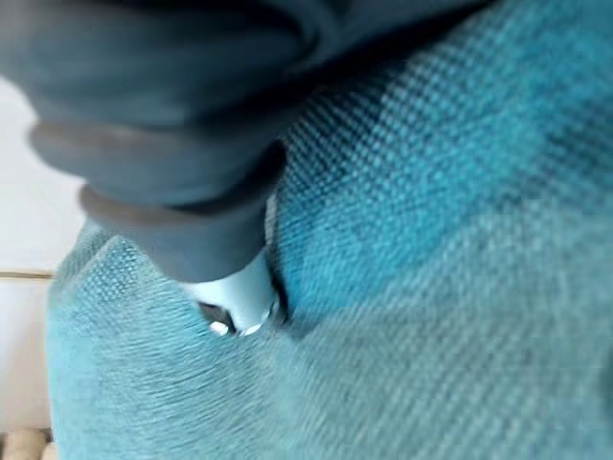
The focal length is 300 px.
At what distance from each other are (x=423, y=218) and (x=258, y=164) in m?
0.040

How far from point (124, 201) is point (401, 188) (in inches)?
2.45

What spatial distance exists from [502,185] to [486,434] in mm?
50

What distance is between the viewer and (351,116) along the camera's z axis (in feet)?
0.251

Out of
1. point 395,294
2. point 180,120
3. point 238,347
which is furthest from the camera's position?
point 238,347

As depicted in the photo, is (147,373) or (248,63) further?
(147,373)

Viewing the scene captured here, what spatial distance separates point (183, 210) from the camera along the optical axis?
64 mm

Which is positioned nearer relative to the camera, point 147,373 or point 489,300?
point 489,300

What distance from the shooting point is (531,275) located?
6.0cm

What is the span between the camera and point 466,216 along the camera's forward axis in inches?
2.61

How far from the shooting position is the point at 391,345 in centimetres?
7.5

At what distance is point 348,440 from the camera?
0.256 ft

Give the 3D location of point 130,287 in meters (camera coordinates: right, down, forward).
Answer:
(-0.064, 0.017, 0.121)

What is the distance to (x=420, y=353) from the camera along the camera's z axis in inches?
2.76

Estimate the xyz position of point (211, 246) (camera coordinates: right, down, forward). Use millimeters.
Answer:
(-19, 1, 72)

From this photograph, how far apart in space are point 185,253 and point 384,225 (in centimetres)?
4.9

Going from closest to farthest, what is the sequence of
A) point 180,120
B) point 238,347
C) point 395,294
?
point 180,120 < point 395,294 < point 238,347

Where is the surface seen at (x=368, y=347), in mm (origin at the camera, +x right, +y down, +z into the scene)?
(20, 27, 79)

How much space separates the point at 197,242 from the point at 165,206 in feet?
0.035

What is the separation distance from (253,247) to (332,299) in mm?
27

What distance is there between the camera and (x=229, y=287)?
0.084m

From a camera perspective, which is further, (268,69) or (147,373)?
(147,373)

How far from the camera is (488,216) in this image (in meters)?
0.064
